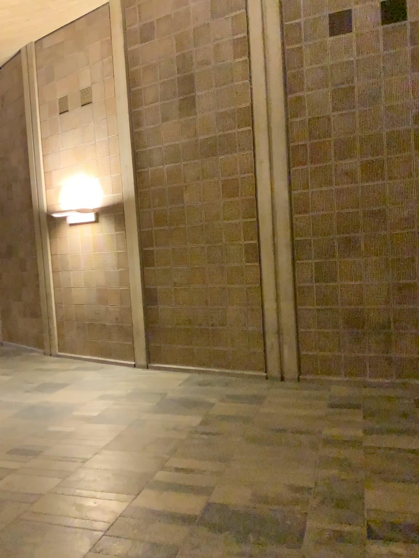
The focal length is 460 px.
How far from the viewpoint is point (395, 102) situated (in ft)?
15.0

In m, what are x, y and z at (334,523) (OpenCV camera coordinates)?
(0.67, 1.34, 2.48)

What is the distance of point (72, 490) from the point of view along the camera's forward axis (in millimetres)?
2977

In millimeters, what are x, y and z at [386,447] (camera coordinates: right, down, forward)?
(1281, 1255, 3338)

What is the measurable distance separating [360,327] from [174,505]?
2894 millimetres

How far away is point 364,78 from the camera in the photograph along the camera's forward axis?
185 inches

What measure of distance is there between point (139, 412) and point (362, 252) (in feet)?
9.00

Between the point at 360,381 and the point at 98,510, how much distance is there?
10.2 ft

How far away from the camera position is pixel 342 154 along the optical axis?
4805 mm

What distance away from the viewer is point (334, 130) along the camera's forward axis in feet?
15.9

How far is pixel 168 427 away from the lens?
3.95 metres

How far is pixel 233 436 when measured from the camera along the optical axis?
12.2 ft

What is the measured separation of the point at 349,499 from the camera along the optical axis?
270 cm

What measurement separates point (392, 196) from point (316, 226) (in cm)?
81

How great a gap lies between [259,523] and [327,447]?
1.06 meters

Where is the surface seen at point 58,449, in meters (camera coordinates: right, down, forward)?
(-1.17, 1.38, 3.62)

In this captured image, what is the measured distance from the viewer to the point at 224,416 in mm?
4145
